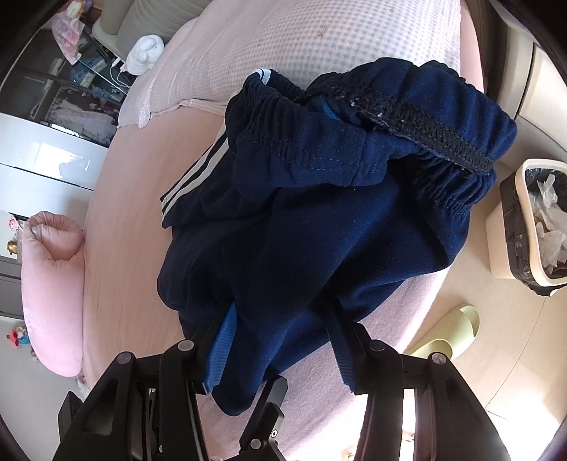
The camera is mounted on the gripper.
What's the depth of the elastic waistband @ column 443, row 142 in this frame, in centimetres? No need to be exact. Roughly 5 centimetres
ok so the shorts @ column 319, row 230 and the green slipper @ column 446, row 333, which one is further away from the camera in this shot The green slipper
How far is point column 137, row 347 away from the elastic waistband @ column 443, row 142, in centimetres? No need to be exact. Roughly 39 centimetres
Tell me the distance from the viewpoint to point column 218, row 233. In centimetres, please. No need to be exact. Roughly 14 centimetres
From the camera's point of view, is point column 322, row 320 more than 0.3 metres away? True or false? False
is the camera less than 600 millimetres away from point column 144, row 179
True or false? True
